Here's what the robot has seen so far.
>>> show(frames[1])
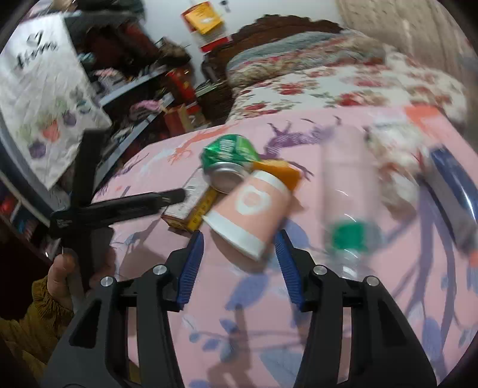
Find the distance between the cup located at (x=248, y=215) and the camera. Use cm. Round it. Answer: 18 cm.
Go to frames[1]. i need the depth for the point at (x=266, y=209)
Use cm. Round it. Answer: 18 cm.
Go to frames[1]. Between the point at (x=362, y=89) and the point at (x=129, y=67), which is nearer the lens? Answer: The point at (x=362, y=89).
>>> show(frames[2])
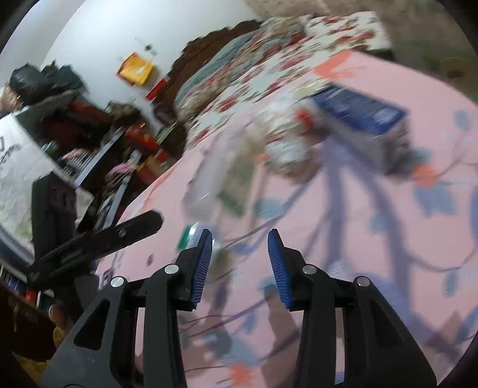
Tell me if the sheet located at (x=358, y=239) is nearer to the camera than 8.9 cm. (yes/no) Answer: No.
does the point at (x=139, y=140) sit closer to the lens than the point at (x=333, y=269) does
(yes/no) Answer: No.
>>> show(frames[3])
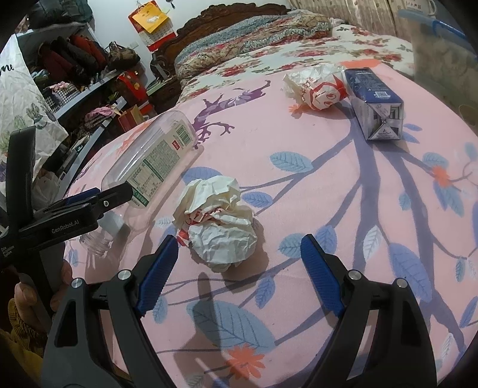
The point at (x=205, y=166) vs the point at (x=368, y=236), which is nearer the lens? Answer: The point at (x=368, y=236).
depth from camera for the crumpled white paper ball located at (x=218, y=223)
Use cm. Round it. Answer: 11 cm.
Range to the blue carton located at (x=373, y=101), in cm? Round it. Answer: 12 cm.
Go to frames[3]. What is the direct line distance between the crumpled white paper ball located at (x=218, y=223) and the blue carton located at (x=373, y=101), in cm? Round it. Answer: 17 cm.
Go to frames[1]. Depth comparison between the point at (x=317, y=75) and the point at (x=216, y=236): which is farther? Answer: The point at (x=317, y=75).
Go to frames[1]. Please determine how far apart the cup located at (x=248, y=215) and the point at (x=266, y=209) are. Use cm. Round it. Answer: 2 cm.
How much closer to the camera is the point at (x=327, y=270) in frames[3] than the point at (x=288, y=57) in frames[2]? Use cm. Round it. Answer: 72 cm.
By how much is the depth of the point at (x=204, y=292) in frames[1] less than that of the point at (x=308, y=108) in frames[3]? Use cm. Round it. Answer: 5 cm.
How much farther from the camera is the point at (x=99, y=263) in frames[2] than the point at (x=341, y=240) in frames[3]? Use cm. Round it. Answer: 47 cm.
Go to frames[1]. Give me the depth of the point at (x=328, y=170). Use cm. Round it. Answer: 24 cm.
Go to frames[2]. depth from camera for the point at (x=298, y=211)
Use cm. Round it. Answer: 17 cm.
